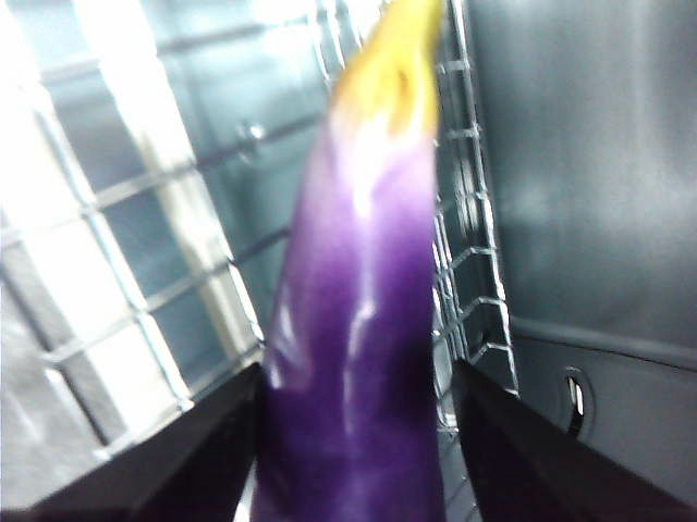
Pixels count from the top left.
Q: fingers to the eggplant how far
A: 0.024 m.
